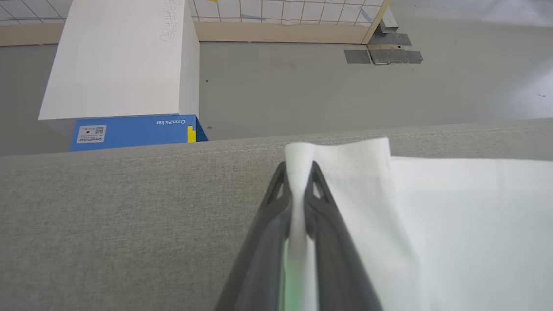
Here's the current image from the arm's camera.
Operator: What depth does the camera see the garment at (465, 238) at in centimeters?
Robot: 15.5
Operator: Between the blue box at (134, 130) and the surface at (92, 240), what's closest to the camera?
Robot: surface at (92, 240)
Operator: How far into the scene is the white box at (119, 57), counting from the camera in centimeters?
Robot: 42.1
